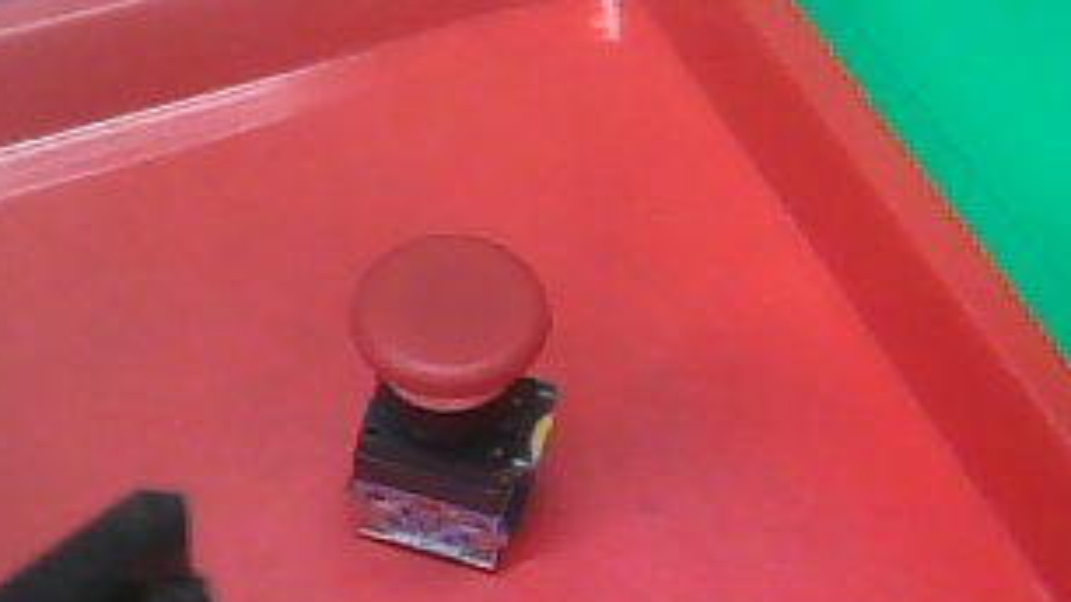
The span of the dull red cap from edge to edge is 1.4 inches.
